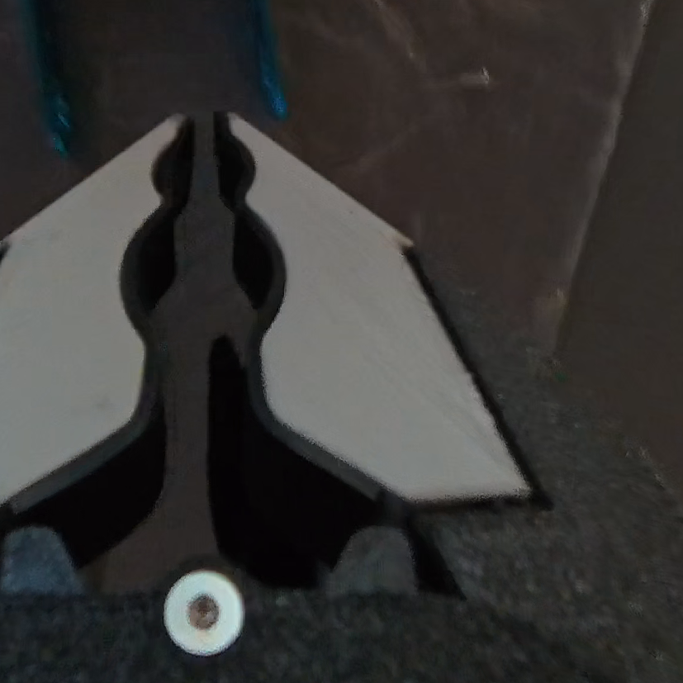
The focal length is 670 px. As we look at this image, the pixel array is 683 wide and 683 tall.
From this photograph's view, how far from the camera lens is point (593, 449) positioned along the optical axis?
7.8cm

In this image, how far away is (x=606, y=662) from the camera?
0.211 ft

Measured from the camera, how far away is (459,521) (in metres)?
0.071

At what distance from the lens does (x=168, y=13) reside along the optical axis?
0.517ft

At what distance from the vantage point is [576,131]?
0.621ft

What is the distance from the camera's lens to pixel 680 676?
2.55 inches

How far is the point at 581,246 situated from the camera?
198 mm

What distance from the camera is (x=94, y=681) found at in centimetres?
5.2

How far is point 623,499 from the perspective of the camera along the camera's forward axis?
0.246 ft
